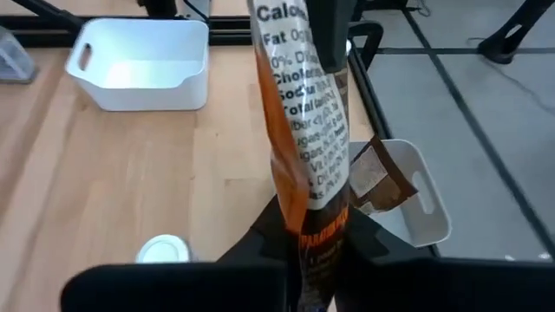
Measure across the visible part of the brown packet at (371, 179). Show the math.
Real size ~ 7.8 cm
Opposite edges: (355, 157), (392, 208)
Size in pixels = sqrt((392 - 355)**2 + (208 - 157)**2) = 63 px
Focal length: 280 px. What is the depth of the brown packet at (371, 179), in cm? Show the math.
Distance = focal length * real size / size in pixels = 280 * 7.8 / 63 = 34.7 cm
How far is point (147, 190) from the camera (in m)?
0.394
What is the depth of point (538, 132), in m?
1.647
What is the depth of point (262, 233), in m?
0.072
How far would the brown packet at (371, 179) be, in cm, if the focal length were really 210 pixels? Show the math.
Distance = focal length * real size / size in pixels = 210 * 7.8 / 63 = 26.0 cm
